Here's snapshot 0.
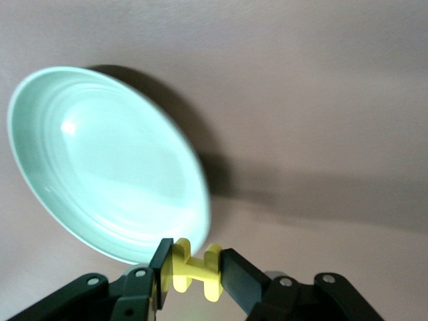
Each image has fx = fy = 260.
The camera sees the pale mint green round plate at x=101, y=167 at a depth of 250 millimetres.
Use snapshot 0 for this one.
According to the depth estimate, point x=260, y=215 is 222 millimetres from the camera.
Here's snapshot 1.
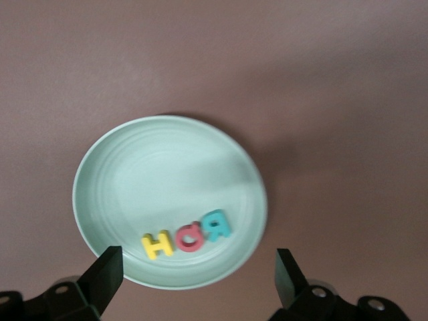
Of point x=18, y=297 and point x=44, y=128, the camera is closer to point x=18, y=297.
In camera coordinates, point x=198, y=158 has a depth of 275 millimetres.
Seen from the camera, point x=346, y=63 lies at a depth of 252 millimetres.
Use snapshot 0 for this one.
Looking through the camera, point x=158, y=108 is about 182 millimetres away.
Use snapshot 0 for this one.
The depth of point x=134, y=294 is 97 millimetres.
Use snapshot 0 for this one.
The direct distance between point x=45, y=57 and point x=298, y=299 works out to 252 millimetres.
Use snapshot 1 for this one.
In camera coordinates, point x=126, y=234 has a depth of 297 millimetres.
